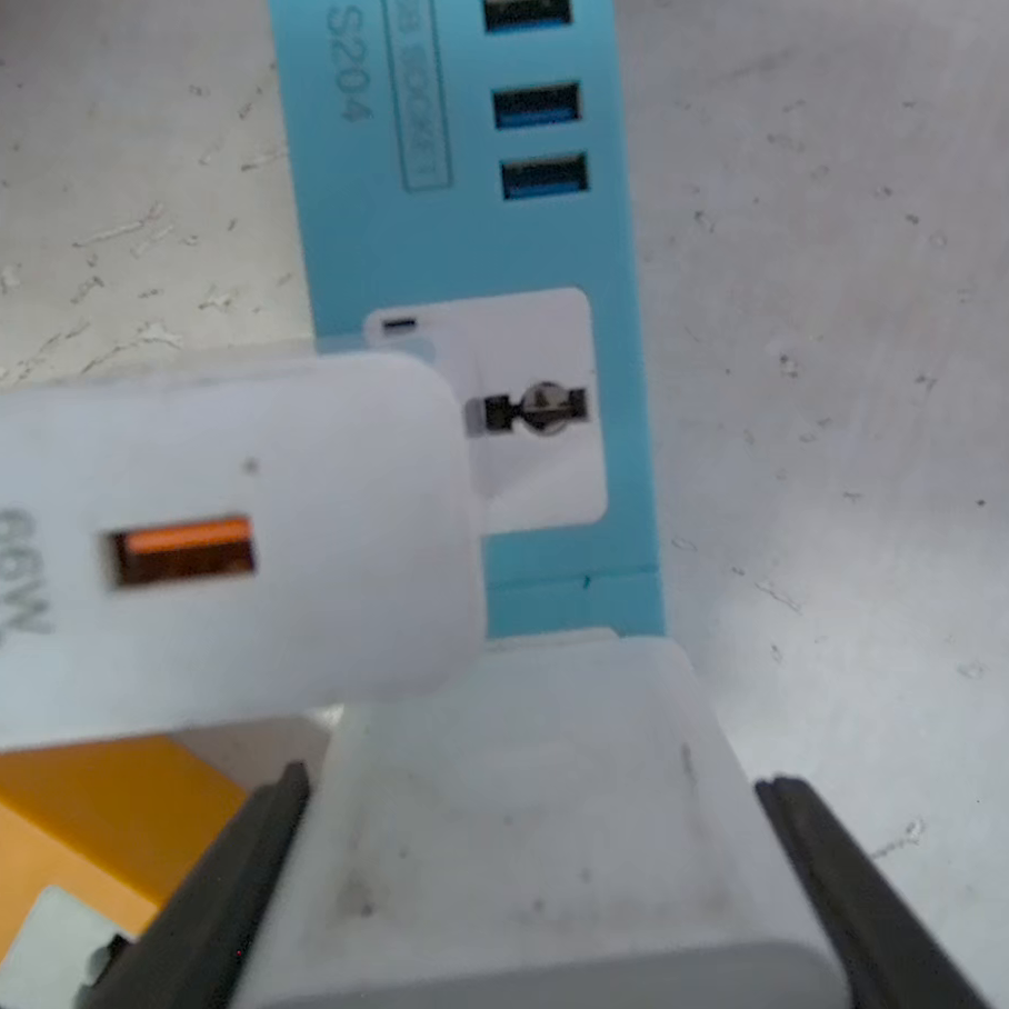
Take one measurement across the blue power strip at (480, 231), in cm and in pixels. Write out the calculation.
Actual span ≈ 4.9 cm
Edges: (303, 247), (632, 218)
Span in the image = √((632 − 303)² + (247 − 218)²) = 330 px
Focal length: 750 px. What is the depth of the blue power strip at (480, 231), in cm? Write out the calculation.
Depth = focal length × actual span / span in the image = 750 × 4.9 / 330 = 11.1 cm
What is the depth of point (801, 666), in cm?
14.9
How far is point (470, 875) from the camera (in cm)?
7.1
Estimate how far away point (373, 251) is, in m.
0.111
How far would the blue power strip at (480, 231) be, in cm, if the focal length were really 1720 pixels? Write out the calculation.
Depth = focal length × actual span / span in the image = 1720 × 4.9 / 330 = 25.5 cm
